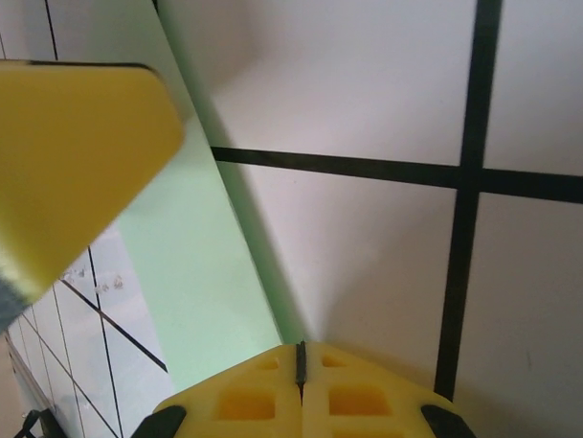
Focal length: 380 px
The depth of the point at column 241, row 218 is 4 inches.
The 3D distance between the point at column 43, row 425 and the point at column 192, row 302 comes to 18 inches.
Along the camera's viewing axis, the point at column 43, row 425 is 17 inches out.
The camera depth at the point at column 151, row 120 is 3 inches.
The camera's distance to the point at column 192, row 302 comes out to 5 inches.
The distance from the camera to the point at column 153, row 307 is 6 inches.
